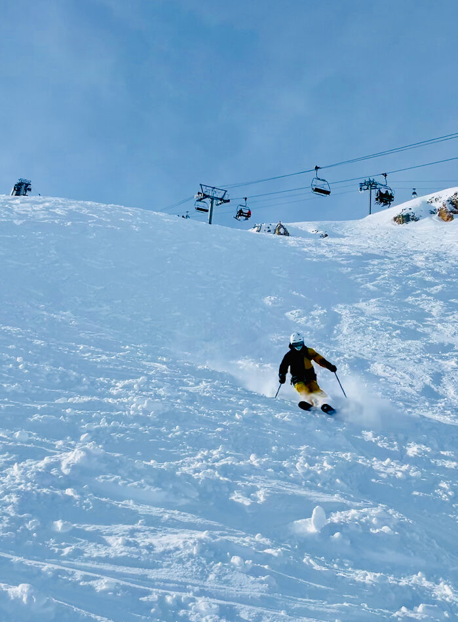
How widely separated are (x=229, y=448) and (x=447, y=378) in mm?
5668

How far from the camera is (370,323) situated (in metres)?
11.7

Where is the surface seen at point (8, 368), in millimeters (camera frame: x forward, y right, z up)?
(6879, -3520, -924)

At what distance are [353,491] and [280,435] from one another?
1383mm

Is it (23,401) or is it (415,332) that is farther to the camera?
(415,332)

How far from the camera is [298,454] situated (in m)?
5.21

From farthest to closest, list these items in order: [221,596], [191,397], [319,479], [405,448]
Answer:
[191,397]
[405,448]
[319,479]
[221,596]

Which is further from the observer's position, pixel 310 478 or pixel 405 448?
pixel 405 448

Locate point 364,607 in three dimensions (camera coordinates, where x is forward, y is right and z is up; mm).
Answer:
(3078, 968, -2115)

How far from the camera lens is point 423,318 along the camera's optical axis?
39.3ft

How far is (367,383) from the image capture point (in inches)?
334

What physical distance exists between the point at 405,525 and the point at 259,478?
57.0 inches

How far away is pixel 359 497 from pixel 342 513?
1.37ft

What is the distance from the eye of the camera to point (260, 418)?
20.5ft

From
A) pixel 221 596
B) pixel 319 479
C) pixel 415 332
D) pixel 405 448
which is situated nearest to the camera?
pixel 221 596

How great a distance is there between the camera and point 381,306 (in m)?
12.8

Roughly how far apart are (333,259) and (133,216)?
31.5 ft

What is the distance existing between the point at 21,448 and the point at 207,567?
2475 mm

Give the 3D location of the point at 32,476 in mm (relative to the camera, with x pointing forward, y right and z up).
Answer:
(4074, -1856, -1568)

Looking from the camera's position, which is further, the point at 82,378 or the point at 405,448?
the point at 82,378

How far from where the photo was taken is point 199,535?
11.8ft

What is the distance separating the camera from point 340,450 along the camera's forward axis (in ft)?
17.8

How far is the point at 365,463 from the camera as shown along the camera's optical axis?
5152 millimetres
